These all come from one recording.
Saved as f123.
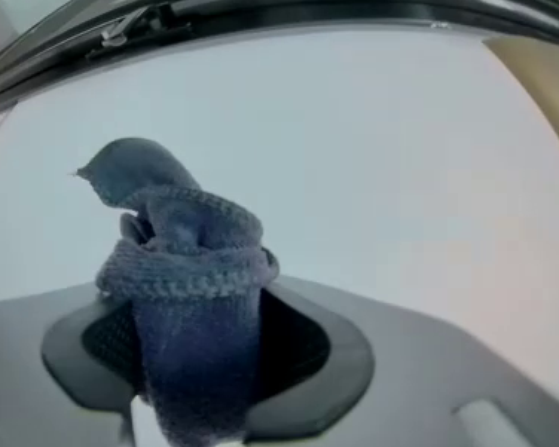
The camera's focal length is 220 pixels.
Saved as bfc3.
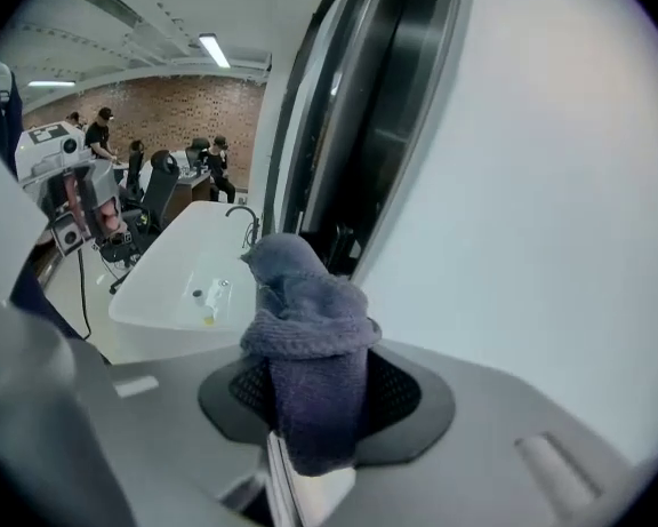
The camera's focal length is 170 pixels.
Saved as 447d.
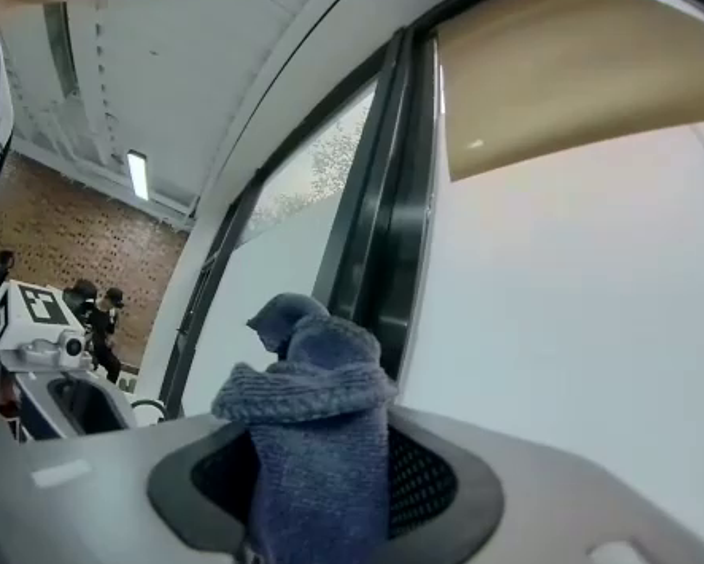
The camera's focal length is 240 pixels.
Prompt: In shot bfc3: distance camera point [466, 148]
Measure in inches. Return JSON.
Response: {"answer_in": 2.9}

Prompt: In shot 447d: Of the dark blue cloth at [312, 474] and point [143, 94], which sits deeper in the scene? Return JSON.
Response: {"answer": "point [143, 94]"}

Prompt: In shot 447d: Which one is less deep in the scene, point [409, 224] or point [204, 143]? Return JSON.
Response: {"answer": "point [409, 224]"}

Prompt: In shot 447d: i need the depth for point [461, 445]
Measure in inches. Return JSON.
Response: {"answer_in": 2.7}

